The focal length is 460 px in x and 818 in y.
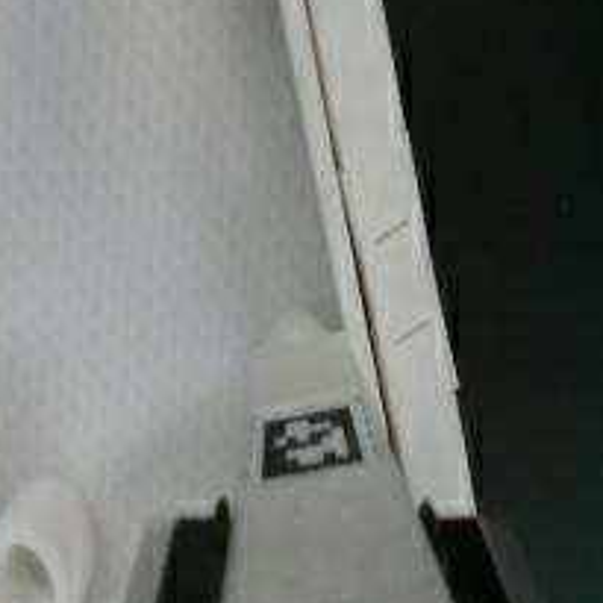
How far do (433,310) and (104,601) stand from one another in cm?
13.7

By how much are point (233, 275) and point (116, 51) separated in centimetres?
5.8

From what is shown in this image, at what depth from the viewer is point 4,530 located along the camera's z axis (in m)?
0.150

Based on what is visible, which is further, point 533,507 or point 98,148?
point 533,507

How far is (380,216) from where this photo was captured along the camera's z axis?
0.143 m

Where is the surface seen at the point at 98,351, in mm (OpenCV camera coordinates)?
(-74, 10, 170)

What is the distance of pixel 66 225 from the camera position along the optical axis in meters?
0.165

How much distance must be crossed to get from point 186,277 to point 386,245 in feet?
0.238

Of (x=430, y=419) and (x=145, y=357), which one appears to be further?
(x=145, y=357)

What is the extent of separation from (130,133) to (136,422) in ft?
0.195

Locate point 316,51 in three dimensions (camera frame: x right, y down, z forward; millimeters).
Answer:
(4, -42, 139)

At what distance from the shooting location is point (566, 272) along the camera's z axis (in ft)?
0.579

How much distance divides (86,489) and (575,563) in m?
0.194

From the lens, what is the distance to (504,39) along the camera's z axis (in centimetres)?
16.7

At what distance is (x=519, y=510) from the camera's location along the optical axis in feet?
0.611

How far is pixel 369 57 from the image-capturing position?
0.138m

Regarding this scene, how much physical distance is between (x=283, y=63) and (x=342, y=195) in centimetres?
3.8

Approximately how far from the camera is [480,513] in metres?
0.186

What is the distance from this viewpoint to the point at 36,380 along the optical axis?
0.559 ft

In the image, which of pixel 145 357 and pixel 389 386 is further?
pixel 145 357

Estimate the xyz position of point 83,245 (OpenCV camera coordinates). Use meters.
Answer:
(-0.078, -0.011, 0.166)
